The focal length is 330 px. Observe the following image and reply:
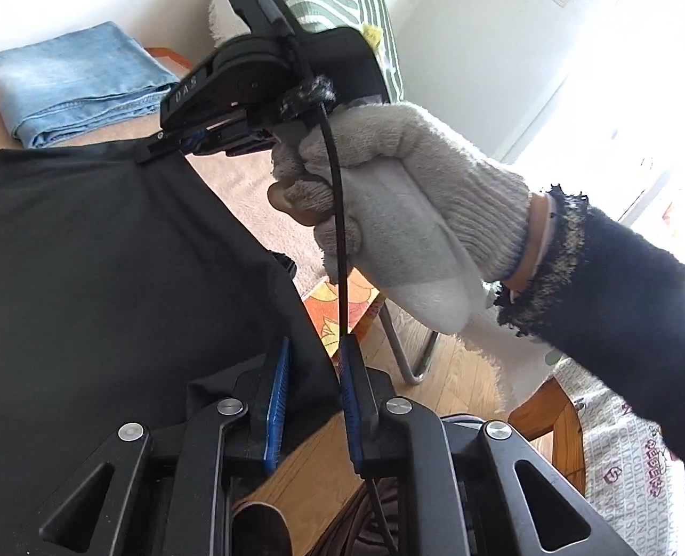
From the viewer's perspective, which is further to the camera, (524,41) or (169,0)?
(524,41)

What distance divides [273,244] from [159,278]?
0.500 feet

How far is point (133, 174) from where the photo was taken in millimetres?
196

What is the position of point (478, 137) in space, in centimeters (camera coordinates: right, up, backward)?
(55.5, 54.7, -114.7)

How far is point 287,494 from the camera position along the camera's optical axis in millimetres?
526

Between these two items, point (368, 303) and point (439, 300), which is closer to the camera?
point (439, 300)

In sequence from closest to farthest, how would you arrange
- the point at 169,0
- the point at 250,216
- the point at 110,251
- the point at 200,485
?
the point at 200,485 < the point at 110,251 < the point at 250,216 < the point at 169,0

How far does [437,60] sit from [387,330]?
103.3 cm

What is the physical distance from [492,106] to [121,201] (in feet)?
4.267

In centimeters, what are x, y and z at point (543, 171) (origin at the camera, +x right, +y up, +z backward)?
(85.6, 42.8, -114.6)

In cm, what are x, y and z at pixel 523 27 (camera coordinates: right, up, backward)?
(72.6, 93.5, -84.0)

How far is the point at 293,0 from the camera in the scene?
43.5 cm

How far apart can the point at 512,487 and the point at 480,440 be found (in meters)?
0.018

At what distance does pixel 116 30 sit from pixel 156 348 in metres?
0.503

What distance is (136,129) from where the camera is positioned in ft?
0.952

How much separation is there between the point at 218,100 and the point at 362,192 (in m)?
0.084

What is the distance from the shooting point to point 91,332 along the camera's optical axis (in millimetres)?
137

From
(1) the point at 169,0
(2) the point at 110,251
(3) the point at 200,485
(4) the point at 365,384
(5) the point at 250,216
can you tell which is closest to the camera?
(3) the point at 200,485

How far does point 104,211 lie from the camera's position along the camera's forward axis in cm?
17.2

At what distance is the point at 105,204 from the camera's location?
17.5 cm

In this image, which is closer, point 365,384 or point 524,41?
point 365,384

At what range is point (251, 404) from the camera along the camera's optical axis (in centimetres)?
7.9

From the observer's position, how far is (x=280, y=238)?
1.050 feet
